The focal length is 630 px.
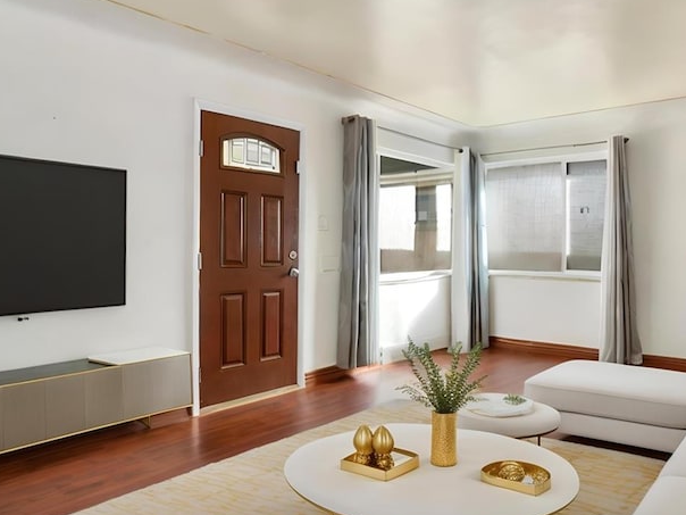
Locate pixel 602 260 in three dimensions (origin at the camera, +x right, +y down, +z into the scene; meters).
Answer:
(2.63, 0.03, 6.47)

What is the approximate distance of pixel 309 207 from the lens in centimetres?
548

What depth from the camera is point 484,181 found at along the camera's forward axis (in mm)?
7528

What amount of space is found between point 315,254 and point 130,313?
1.82 metres

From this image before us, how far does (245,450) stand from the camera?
12.4 ft

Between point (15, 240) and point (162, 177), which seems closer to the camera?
point (15, 240)

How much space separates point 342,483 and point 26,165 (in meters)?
2.58

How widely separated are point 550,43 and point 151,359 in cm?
330

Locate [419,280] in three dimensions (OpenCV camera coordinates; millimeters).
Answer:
(839, 247, 6959)

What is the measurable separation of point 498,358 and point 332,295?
220 centimetres

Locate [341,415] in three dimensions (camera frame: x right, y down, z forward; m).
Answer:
(-0.01, 1.13, 4.56)

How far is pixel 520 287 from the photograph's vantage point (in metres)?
7.32

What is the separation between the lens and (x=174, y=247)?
4.48 metres

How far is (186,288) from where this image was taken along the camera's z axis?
15.0ft

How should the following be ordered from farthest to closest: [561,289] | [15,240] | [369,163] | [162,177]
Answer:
[561,289]
[369,163]
[162,177]
[15,240]

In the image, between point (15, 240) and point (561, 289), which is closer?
point (15, 240)

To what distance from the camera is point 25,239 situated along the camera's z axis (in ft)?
11.9

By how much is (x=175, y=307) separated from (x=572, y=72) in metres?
3.47

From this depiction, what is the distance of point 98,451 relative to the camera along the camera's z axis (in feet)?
12.1

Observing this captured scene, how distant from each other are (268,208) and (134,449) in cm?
213

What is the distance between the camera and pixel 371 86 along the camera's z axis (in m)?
5.27

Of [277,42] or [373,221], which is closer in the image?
[277,42]

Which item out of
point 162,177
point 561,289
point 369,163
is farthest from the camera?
point 561,289
